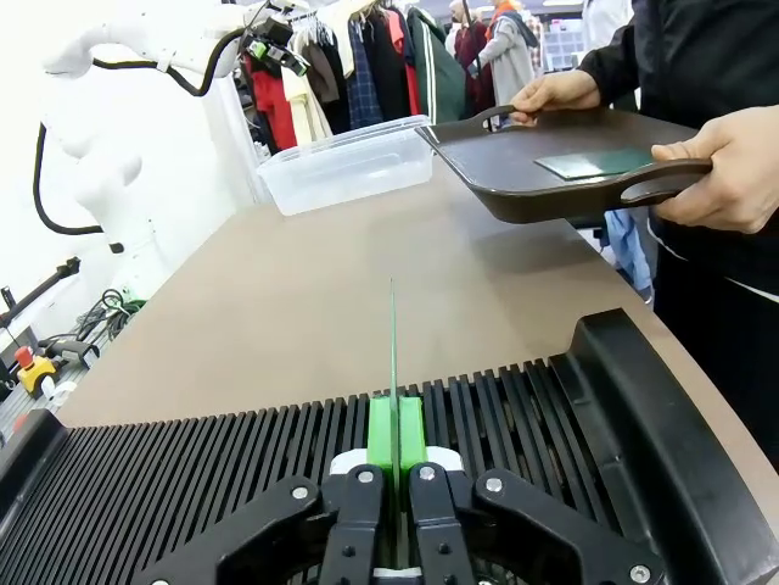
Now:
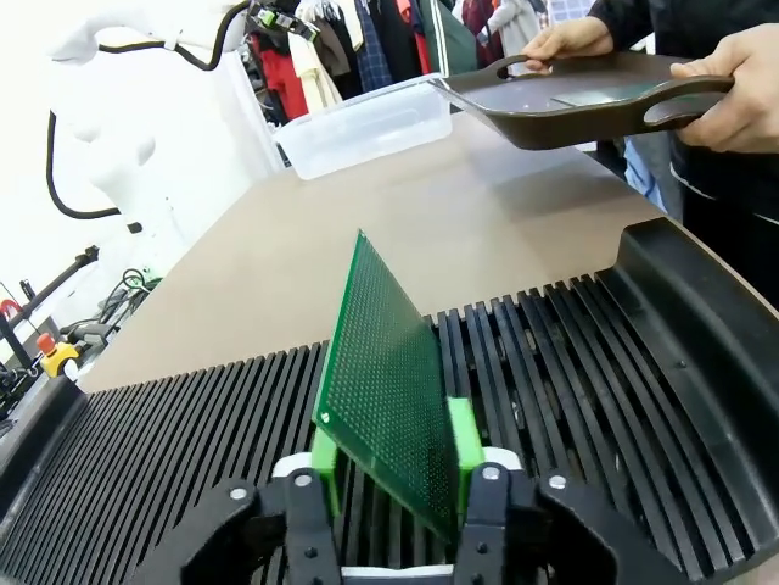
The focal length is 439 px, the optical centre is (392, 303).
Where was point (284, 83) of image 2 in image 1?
[273, 105]
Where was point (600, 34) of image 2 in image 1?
[588, 89]
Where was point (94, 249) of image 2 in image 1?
[75, 260]
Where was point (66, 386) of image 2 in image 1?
[47, 420]
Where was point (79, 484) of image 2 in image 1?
[64, 516]
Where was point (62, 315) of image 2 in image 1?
[41, 326]
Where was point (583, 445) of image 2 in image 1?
hidden
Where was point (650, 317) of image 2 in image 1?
[593, 409]
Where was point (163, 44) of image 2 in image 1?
[156, 65]
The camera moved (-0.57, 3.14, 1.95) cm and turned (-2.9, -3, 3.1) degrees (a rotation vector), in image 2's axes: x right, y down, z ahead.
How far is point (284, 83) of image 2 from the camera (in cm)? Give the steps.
Match in image 1: (273, 105)
Lens distortion: too large to triangulate
Estimated depth ≈ 190.9 cm
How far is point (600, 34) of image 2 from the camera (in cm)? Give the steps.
Match in image 1: (588, 89)
Lens distortion: too large to triangulate
Estimated depth ≈ 46.3 cm
